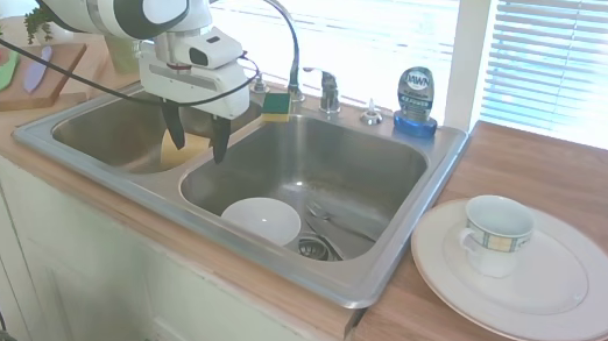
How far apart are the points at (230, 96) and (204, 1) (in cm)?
13.3
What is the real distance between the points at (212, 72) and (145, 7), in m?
0.132
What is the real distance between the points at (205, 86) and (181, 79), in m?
0.051
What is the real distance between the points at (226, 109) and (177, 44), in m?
0.111
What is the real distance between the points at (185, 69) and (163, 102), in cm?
11.1
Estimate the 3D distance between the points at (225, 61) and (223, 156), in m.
0.178
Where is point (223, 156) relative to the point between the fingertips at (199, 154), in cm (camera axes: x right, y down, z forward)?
4.2, 0.1, -2.7
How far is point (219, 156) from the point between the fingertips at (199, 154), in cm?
5.1
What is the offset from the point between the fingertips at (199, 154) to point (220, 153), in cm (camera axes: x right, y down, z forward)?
3.9, -0.6, -3.7
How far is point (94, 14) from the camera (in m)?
0.536
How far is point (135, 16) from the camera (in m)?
0.523
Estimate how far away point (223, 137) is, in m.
0.705
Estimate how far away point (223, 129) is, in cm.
69.6
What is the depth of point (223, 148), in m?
0.717
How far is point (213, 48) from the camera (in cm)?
62.2
